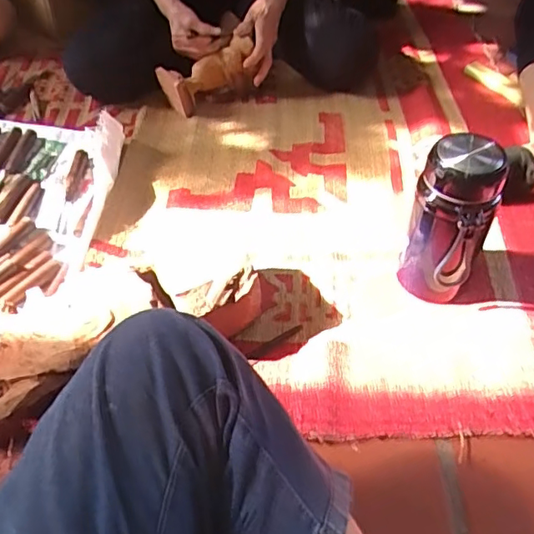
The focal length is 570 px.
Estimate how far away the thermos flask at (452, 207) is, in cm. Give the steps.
Opposite edges: (482, 135), (417, 298)
Actual span ≈ 21.7 cm
Span in the image = √((482 − 417)² + (298 − 135)²) = 175 px
Distance from the camera = focal length × actual span ÷ span in the image = 570 × 21.7 ÷ 175 = 70.7 cm
